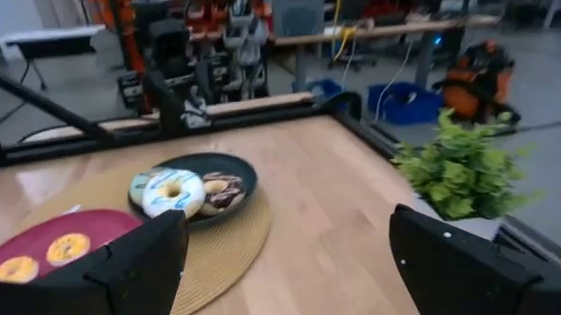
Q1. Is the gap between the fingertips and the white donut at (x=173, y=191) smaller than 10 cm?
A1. Nope.

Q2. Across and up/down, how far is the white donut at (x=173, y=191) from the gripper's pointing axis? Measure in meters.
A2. 0.128 m to the left; 0.138 m down.

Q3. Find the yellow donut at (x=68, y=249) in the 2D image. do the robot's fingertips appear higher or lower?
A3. Higher.

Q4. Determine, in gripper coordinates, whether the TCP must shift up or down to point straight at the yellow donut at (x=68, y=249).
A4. Down.

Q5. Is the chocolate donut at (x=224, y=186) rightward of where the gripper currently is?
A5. Nope.

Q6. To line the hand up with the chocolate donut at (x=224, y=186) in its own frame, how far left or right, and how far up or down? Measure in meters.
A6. 0.061 m to the left; 0.142 m down.

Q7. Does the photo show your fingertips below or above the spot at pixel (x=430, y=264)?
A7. Above.

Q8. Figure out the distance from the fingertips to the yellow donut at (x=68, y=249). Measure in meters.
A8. About 0.400 m.

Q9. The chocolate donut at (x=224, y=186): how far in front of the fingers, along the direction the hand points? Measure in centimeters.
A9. About 33.2 cm.

